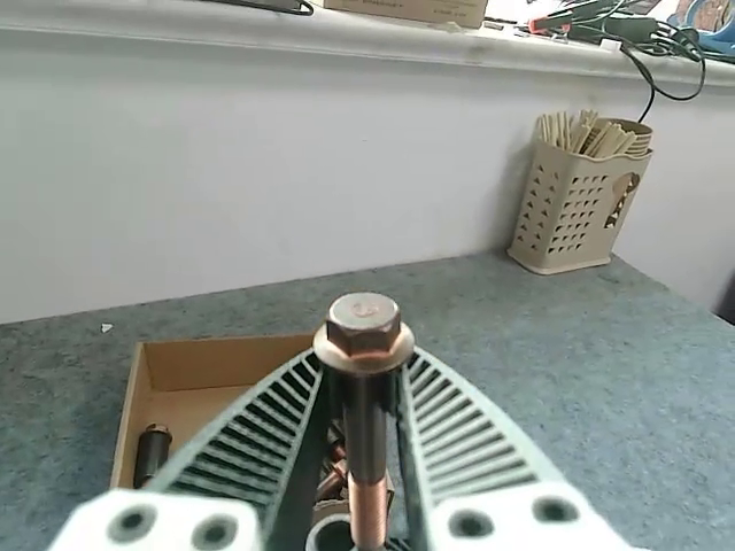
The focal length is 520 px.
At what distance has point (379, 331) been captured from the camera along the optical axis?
115 mm

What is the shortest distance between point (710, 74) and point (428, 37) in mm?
431

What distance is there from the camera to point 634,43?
60.8 cm

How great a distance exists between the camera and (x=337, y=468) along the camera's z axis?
32.8cm

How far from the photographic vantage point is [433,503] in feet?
0.262

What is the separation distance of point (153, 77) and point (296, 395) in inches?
14.62

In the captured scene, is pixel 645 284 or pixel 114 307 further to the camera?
pixel 645 284

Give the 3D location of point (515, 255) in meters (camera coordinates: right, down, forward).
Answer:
(0.191, -0.025, 0.672)

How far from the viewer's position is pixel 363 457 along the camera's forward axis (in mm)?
137

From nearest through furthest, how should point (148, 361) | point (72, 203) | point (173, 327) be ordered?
point (148, 361) → point (72, 203) → point (173, 327)

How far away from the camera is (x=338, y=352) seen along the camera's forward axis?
120 millimetres

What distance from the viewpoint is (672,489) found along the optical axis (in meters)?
0.387

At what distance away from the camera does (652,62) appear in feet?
1.964

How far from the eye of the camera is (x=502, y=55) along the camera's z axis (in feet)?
1.691

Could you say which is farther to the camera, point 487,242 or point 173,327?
point 487,242

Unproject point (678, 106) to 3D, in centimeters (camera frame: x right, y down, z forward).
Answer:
(40.3, -21.9, 67.4)

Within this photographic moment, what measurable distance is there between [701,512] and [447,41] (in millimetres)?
433

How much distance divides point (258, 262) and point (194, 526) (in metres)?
0.471

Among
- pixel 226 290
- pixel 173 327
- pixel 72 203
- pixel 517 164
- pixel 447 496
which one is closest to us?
pixel 447 496

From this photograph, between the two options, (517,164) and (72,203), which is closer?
(72,203)

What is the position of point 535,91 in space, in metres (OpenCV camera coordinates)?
(0.189, -0.206, 0.585)

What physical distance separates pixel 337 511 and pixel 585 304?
43.3 cm

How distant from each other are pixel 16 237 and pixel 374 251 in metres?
0.342
